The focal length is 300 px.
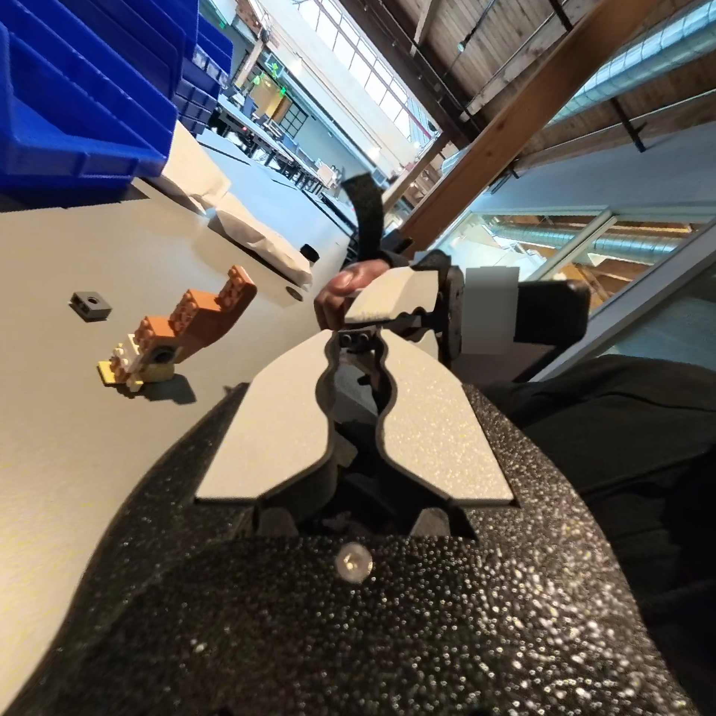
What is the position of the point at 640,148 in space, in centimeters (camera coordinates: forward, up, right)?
(266.8, 185.7, 251.3)

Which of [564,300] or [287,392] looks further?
[564,300]

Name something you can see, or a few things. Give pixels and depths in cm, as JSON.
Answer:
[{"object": "table", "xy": [77, 426], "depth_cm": 14.7}]

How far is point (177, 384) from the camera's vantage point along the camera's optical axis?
206mm

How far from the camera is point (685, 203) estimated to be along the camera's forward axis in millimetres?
1993

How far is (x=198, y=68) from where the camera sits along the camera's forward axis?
1.640ft

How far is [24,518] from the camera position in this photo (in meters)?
0.114

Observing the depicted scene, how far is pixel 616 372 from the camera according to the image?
0.354 metres

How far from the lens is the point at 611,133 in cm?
318.0

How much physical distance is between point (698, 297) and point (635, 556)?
2.260 metres

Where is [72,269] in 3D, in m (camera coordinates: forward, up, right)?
(0.211, 0.063, -0.201)

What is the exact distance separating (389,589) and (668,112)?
4.366m

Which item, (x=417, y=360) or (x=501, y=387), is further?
(x=501, y=387)

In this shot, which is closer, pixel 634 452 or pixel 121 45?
pixel 634 452

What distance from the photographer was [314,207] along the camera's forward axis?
2.385m

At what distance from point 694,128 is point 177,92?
377.8 cm

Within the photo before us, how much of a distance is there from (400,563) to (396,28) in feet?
22.008

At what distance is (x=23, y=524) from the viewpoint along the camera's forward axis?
0.370 ft
